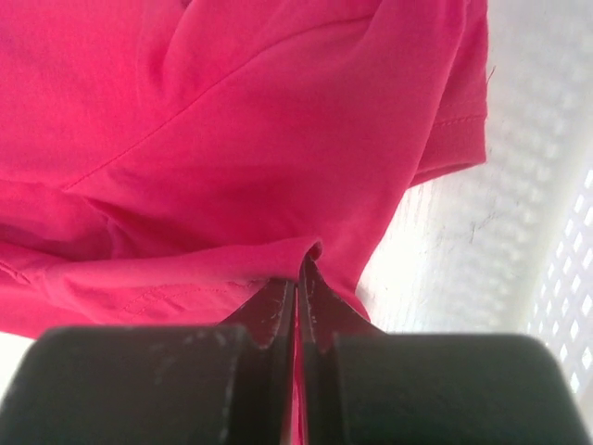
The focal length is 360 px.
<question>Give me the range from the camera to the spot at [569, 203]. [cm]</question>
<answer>That's 16.2 centimetres.</answer>
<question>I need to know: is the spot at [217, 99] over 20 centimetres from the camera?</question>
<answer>no</answer>
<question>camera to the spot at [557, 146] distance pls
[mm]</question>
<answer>It's 154 millimetres away.</answer>
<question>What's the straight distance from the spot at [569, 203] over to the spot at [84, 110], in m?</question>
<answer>0.224 metres</answer>
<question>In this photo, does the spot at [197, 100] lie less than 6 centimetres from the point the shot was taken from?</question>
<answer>no</answer>
